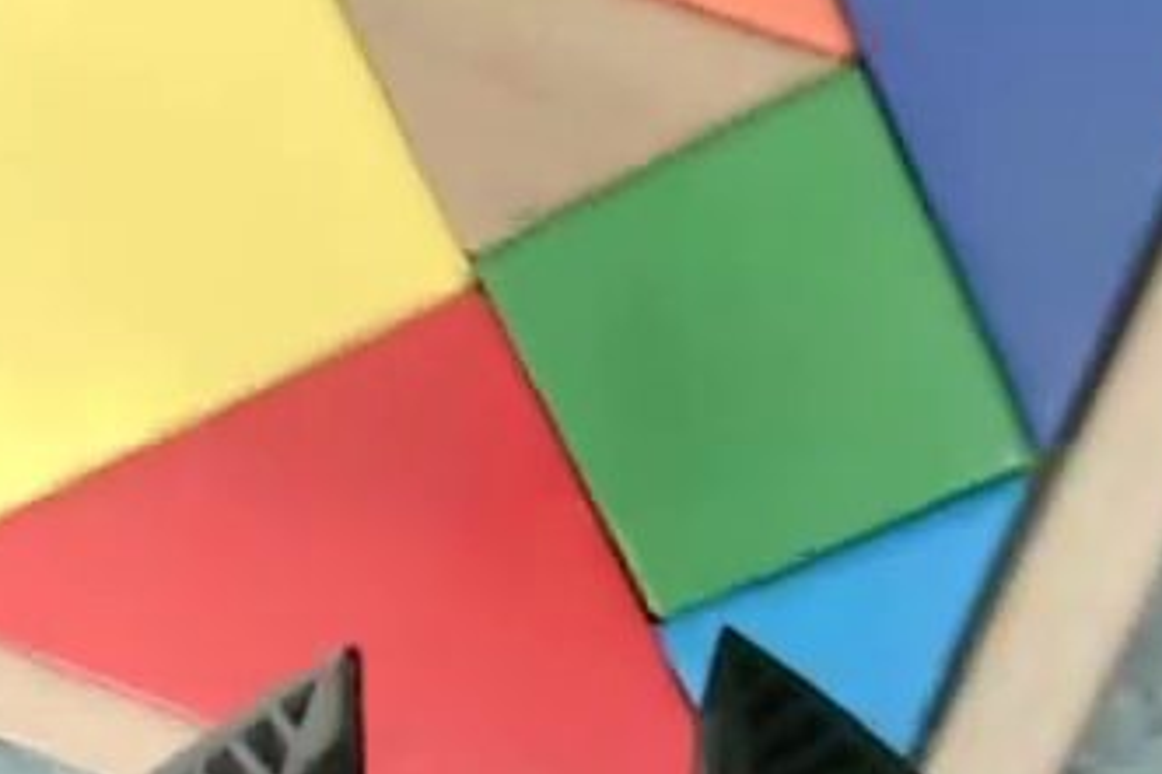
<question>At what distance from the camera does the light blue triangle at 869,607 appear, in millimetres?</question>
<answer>146 mm</answer>
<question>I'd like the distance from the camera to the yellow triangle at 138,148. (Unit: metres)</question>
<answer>0.146 m</answer>
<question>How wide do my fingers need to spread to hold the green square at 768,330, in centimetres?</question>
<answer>3.7 cm</answer>
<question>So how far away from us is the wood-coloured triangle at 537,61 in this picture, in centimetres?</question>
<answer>13.7 cm</answer>
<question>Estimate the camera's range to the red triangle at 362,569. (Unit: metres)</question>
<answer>0.154 m</answer>
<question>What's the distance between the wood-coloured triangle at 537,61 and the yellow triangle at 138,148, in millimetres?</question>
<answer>38 mm</answer>
